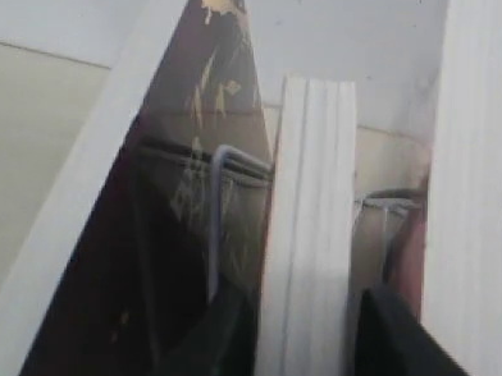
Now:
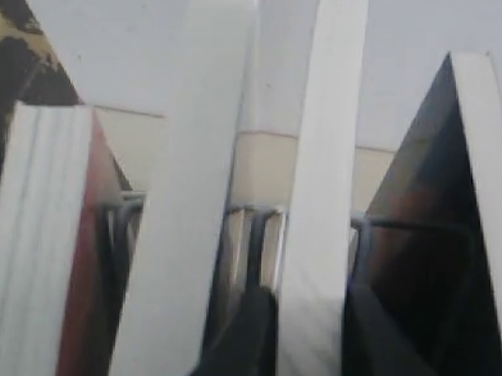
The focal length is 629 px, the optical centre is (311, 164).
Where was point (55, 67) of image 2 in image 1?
[248, 45]
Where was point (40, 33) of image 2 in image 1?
[244, 13]
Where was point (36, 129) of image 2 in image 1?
[298, 91]
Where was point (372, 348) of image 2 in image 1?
on the gripper
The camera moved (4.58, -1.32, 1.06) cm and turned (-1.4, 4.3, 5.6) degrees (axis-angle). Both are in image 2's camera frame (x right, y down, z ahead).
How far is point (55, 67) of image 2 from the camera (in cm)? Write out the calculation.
Match in image 1: (248, 45)
Lens distortion: small
Without the rotation = (248, 45) rotated by (1.4, -4.3, -5.6) degrees = (187, 37)
Disparity in x = 187 - 55 = 132 px
Pixels from centre = 187 - 311 = -124 px
Depth = (focal length · move right - pixels from centre · move ahead) / disparity = (629 · 4.58 - (-124) · 1.06) / 132 = (2880.82 - (-131.44)) / 132 = 3012.26 / 132 = 22.8 cm
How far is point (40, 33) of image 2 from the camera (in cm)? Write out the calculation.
Match in image 1: (244, 13)
Lens distortion: small
Without the rotation = (244, 13) rotated by (1.4, -4.3, -5.6) degrees = (180, 5)
Disparity in x = 180 - 40 = 140 px
Pixels from centre = 180 - 311 = -131 px
Depth = (focal length · move right - pixels from centre · move ahead) / disparity = (629 · 4.58 - (-131) · 1.06) / 140 = (2880.82 - (-138.86)) / 140 = 3019.68 / 140 = 21.6 cm
